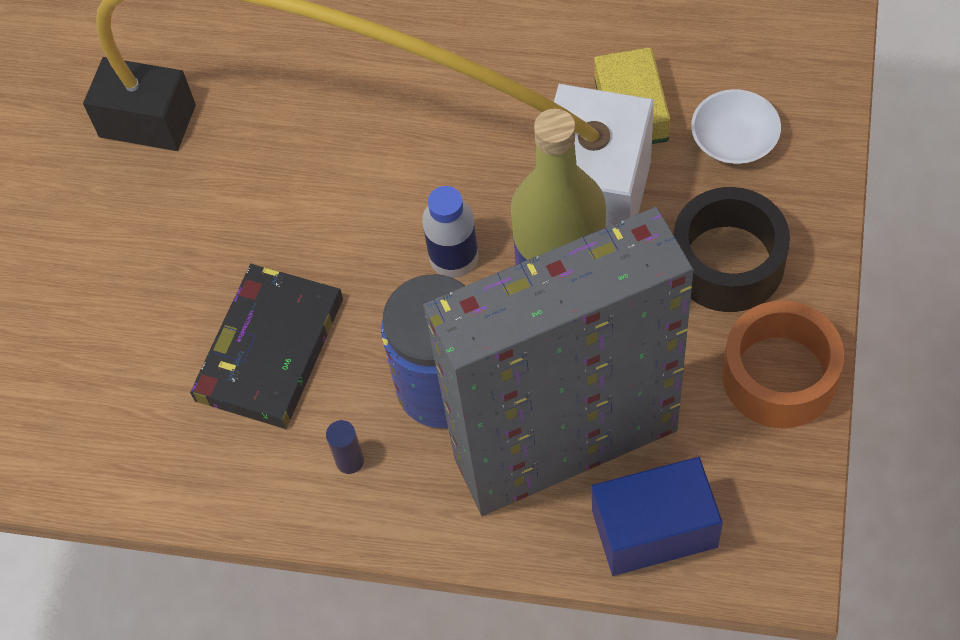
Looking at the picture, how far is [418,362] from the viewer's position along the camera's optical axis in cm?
133.6

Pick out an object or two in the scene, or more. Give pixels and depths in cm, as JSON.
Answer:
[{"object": "box", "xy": [563, 359], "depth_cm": 121.3}]

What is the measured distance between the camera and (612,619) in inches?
81.72

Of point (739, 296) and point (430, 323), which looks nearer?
point (430, 323)

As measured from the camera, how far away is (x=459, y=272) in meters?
1.51

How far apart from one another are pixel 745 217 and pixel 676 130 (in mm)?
126

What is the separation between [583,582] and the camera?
1373 mm

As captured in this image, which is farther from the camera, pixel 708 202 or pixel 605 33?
pixel 605 33

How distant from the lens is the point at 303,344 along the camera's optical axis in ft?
4.82

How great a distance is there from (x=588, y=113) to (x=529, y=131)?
13.1cm

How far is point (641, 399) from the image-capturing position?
1.34 meters

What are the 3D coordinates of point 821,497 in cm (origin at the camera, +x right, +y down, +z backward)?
(28.7, 14.9, -139.4)

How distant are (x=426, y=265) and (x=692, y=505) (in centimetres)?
35.2

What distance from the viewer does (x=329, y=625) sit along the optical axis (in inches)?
82.52

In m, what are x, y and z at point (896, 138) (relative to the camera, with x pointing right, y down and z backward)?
(0.597, -0.260, -2.376)

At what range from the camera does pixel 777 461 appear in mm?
1411

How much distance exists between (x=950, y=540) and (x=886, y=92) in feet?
2.26

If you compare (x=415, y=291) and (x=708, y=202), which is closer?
(x=415, y=291)
